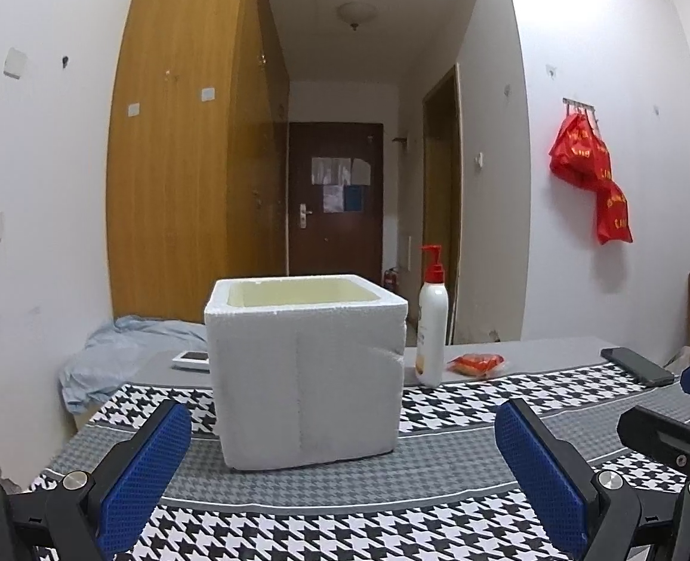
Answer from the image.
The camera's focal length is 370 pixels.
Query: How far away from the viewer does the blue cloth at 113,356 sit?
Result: The blue cloth at 113,356 sits about 1.13 meters away.
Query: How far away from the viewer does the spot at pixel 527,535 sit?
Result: The spot at pixel 527,535 sits about 0.21 meters away.
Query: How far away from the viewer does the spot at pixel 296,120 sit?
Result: The spot at pixel 296,120 sits about 3.78 meters away.
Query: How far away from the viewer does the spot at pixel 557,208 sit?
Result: The spot at pixel 557,208 sits about 1.40 meters away.
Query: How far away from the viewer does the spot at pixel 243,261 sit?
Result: The spot at pixel 243,261 sits about 1.79 meters away.
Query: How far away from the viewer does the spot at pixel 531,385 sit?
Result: The spot at pixel 531,385 sits about 0.49 meters away.
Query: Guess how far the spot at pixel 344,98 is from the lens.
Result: It's 3.78 meters away.
